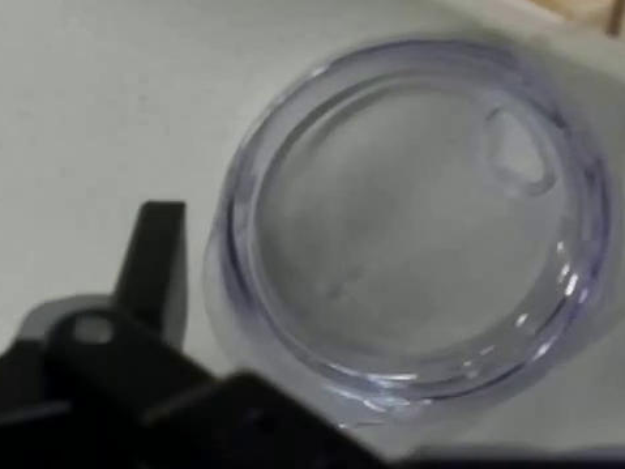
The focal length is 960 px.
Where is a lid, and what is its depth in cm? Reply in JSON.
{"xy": [418, 225], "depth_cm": 19.7}
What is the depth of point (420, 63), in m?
0.187
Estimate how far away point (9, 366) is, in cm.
11.7
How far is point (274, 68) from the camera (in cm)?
18.7
